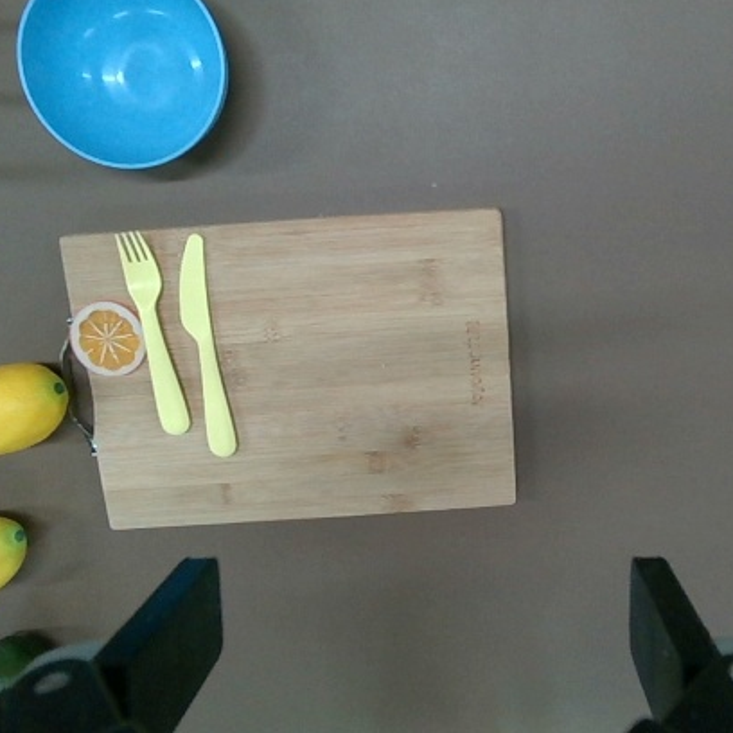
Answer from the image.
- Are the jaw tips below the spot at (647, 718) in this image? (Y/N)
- N
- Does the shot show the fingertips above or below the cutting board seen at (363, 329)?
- below
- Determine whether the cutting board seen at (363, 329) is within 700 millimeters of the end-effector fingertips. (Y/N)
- Y
